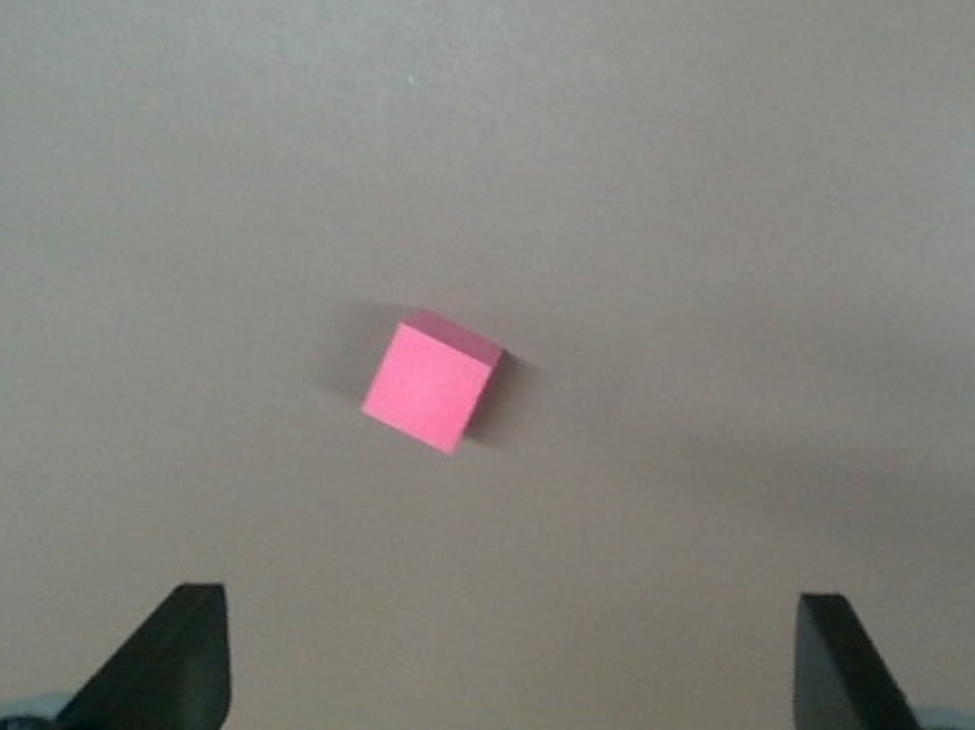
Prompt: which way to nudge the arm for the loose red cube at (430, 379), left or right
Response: Left

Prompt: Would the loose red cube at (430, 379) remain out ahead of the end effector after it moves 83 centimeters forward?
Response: Nope

